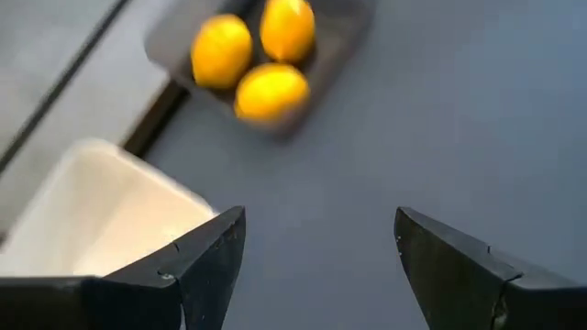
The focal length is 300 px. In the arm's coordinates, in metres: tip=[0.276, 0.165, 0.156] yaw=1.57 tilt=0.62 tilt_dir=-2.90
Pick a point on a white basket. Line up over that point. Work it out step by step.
White basket: pixel (92, 202)
Where the gripper would land: (340, 234)
Error right in the picture: about -0.221 m
Error up in the picture: about 0.029 m
Picture right, in the arm's axes = (cos(yaw), sin(yaw)) = (cos(1.57), sin(1.57)) = (0.001, 1.000)
Picture up, in the arm's axes = (-sin(yaw), cos(yaw)) = (-1.000, 0.001)
Move = error right * picture right + error up * picture up = -0.221 * (0.001, 1.000) + 0.029 * (-1.000, 0.001) = (-0.029, -0.221) m
Goal = tip + move = (0.276, 0.165) + (-0.029, -0.221) = (0.247, -0.056) m
Length of the move = sqrt((-0.029)^2 + (-0.221)^2) = 0.223 m
Lined up to begin with (within 0.02 m)? 0.223 >= 0.02, so no
